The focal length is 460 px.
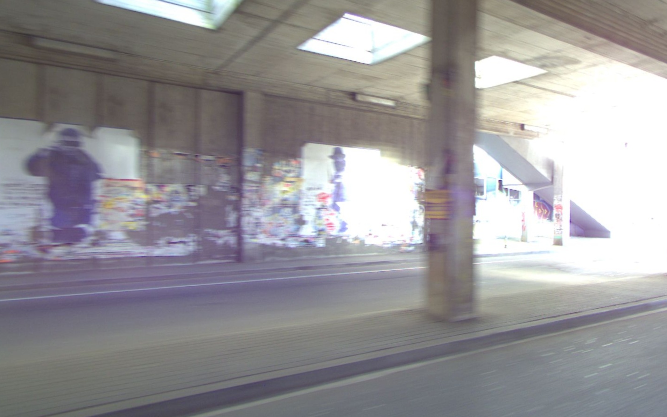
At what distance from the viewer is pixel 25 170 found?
10734mm

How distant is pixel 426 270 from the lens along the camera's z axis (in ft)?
18.9

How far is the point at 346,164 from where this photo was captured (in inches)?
569

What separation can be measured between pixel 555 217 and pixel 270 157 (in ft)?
43.9

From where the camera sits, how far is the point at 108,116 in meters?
11.4

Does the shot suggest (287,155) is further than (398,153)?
No

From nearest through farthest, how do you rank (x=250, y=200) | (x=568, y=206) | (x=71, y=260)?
1. (x=71, y=260)
2. (x=250, y=200)
3. (x=568, y=206)

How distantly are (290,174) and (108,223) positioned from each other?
186 inches

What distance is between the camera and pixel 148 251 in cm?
1189

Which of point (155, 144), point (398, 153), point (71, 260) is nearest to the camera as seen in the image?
point (71, 260)

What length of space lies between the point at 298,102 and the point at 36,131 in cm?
631

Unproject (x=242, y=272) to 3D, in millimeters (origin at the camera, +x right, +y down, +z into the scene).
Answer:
(-2114, 1451, 11144)

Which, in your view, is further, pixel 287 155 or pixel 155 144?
pixel 287 155

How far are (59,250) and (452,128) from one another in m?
9.54

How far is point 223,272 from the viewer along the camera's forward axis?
437 inches

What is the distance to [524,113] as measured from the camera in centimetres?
1643

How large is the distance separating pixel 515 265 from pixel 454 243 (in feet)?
23.6

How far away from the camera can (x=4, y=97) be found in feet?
34.6

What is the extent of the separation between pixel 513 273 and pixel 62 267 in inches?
401

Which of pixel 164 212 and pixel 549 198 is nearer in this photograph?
pixel 164 212

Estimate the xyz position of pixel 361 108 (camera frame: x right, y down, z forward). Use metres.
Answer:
(0.93, -3.05, 14.52)

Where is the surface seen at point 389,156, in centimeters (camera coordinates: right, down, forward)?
(188, -167, 1523)

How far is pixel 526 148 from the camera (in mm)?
19181
